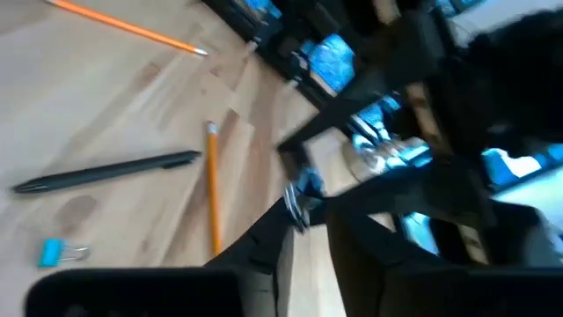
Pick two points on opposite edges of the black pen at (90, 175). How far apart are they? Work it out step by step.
Actual span ≈ 14.3 cm
Edges: (12, 190), (200, 154)
Span in pixels = sqrt((200 - 12)^2 + (190 - 154)^2) = 191 px
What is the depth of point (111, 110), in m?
0.248
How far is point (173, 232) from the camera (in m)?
0.230
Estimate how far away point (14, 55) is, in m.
0.211
